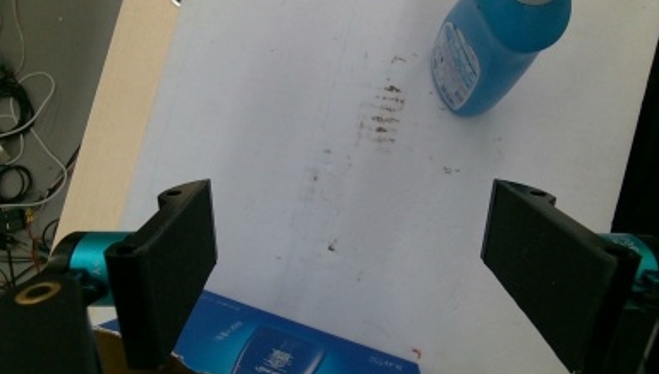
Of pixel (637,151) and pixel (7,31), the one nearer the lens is pixel (637,151).
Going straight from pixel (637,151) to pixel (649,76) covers 8.1 centimetres.
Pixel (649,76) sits 41.2 centimetres from the camera.
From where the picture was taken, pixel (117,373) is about 29.4 centimetres away.
